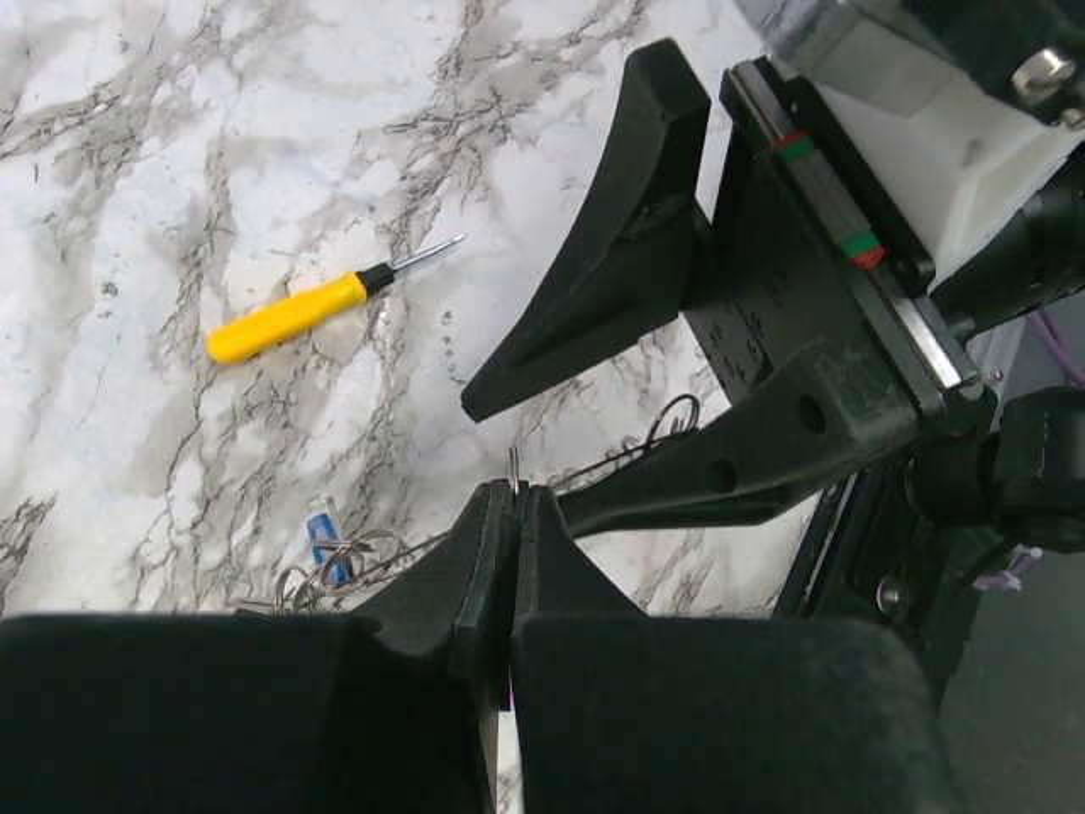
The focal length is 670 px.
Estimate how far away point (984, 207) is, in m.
0.111
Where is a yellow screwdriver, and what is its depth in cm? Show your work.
Position in the image: (268, 326)
Opposite edges: (209, 354), (463, 237)
Size in pixels = sqrt((463 - 209)**2 + (354 - 237)**2) = 280 px
Physical size ~ 15.0 cm
Distance from the camera = focal length * physical size / size in pixels = 670 * 15.0 / 280 = 35.9 cm
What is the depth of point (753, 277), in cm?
15.6
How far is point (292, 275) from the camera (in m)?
0.354
